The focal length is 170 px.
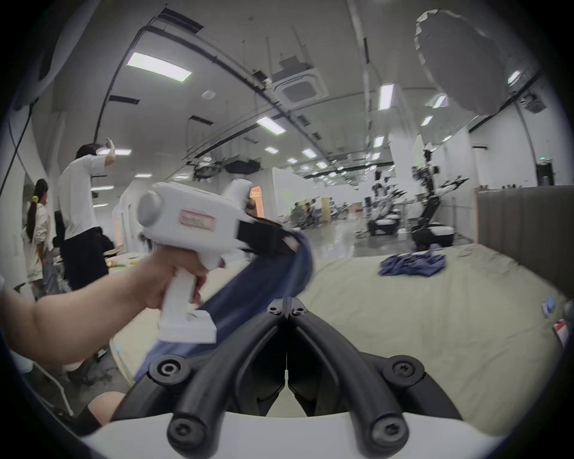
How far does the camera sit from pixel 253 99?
4.929 m

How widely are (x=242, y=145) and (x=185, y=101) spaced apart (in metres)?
4.265

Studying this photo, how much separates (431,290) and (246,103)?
7173mm

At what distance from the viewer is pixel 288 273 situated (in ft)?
0.897

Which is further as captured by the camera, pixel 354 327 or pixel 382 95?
pixel 382 95

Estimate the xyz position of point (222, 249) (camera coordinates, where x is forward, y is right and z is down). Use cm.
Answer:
(18.2, -7.2, 2.2)

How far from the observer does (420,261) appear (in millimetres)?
645

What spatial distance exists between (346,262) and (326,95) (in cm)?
374.4

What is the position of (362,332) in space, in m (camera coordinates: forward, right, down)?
(0.380, 0.206, 0.280)

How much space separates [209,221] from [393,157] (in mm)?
6776

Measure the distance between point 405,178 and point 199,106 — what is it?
7.880m

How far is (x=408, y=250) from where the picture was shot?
7.593 ft

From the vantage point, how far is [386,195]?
3.598 m

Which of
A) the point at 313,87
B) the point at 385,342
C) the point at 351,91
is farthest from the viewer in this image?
the point at 351,91

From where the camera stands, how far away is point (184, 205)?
15.7 centimetres

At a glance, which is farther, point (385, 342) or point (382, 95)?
point (382, 95)

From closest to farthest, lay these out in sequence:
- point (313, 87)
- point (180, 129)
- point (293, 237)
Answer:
point (293, 237), point (313, 87), point (180, 129)

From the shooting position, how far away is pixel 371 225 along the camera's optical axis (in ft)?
12.571

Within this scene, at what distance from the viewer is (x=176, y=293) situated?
0.537 feet

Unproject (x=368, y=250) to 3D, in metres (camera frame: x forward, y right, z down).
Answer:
(2.846, 1.471, 0.374)

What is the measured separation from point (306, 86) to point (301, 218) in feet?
17.953

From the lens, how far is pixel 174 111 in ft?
14.124

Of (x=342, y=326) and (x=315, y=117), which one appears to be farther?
(x=315, y=117)
